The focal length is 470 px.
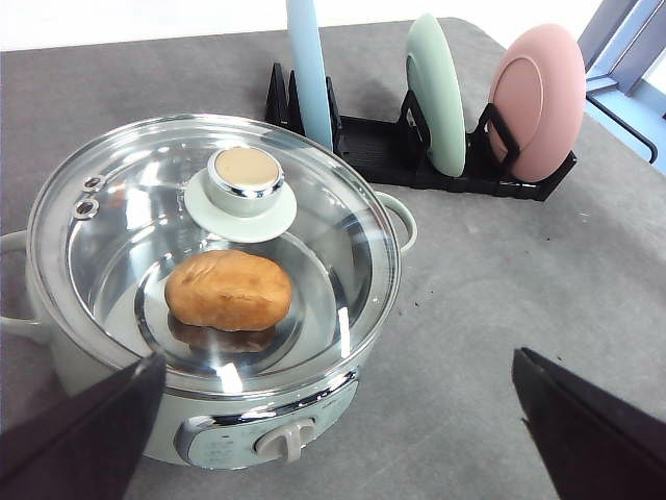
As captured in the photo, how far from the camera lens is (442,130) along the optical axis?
0.557 meters

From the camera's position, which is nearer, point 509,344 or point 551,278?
point 509,344

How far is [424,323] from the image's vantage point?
0.498 meters

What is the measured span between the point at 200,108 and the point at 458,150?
339 millimetres

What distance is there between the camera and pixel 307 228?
439 mm

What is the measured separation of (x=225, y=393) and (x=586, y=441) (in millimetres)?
204

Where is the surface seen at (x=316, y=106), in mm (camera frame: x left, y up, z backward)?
(30, 144, -479)

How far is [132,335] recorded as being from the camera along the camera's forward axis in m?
0.368

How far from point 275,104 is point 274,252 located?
21.6 cm

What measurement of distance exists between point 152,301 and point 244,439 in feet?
0.524

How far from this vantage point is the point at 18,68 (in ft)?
1.911

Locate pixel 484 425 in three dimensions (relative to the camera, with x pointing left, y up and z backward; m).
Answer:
(-0.128, -0.164, -0.441)

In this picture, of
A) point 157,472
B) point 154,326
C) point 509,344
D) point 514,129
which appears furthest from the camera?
point 514,129

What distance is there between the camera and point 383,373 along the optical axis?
44.8 centimetres

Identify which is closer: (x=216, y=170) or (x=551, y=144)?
(x=216, y=170)

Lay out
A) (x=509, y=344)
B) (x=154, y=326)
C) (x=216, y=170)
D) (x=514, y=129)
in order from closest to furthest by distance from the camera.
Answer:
1. (x=216, y=170)
2. (x=154, y=326)
3. (x=509, y=344)
4. (x=514, y=129)

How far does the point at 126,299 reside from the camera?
379 millimetres

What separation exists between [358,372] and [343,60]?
63.9 cm

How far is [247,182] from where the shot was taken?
0.281m

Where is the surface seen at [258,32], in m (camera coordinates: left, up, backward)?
(0.147, 0.362, -0.794)

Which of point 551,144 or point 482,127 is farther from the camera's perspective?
point 482,127

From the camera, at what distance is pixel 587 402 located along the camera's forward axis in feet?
0.315

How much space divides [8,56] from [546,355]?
736mm
